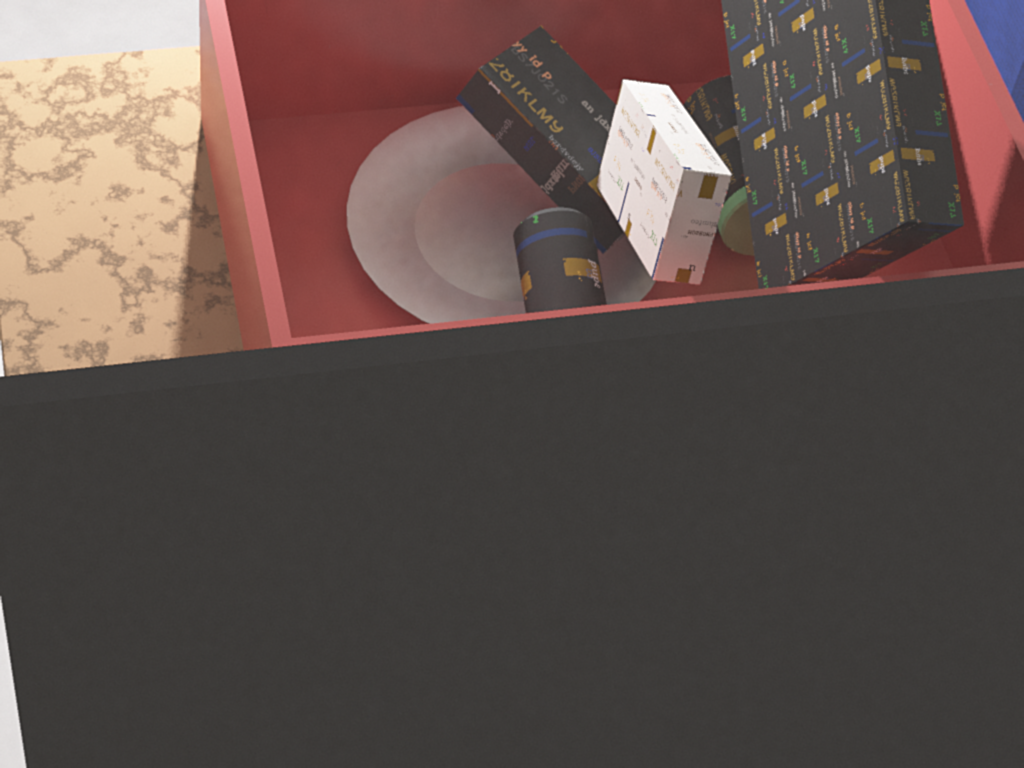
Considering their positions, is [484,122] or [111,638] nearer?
[111,638]

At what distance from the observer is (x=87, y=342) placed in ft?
5.72

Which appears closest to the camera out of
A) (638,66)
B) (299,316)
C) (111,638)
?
(111,638)

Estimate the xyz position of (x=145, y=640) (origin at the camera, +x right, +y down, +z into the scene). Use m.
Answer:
(-0.221, 0.155, 1.372)

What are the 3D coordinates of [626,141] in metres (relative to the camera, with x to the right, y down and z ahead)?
(0.086, -0.183, 1.718)

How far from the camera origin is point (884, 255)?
65.60 inches

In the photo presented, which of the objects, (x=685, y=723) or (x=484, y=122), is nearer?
(x=685, y=723)

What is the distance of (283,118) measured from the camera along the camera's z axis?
6.259 feet

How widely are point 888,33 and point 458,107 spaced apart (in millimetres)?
421

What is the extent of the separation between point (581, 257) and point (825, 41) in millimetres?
242

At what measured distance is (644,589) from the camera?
144.9cm

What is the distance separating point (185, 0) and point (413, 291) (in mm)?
1599

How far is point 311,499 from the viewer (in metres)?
1.29

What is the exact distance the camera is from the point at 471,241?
1836 mm

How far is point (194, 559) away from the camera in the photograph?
1.31m

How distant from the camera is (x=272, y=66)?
73.21 inches

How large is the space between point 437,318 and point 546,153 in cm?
15.6

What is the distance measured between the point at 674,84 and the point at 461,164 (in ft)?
0.72

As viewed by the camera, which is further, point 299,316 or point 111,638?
point 299,316

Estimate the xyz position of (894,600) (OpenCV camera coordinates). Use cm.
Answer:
(25.7, 14.5, 153.0)

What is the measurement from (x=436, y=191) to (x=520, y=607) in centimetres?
53.0

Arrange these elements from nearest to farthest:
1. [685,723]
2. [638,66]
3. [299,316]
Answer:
[685,723] → [299,316] → [638,66]

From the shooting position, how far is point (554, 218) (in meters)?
1.74
